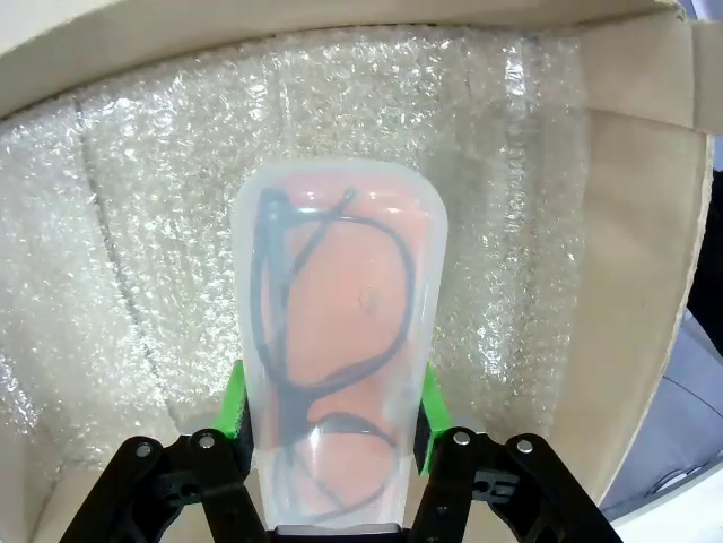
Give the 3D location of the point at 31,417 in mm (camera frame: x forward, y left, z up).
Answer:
(209, 235, -98)

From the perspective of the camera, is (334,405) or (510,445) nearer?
(510,445)

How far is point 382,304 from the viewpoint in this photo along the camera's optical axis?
0.364ft

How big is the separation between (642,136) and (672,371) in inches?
77.55

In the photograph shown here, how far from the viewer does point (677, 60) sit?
0.093 metres

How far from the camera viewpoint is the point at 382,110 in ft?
0.534

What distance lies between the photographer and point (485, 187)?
18.3cm

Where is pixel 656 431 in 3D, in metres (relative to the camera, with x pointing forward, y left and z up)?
(1.627, -1.534, -0.790)

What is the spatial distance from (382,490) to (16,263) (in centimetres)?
21.9

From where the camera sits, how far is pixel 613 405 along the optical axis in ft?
0.508

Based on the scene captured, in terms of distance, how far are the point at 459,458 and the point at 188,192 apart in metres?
0.151

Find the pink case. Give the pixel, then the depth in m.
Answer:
(340,341), 0.113 m

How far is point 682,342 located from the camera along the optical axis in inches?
55.63

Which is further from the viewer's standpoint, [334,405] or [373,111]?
[373,111]

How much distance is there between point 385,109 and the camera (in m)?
0.163

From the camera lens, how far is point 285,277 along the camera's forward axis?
0.108m

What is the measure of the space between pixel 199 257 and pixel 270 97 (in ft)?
0.262

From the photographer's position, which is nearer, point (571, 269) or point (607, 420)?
point (607, 420)
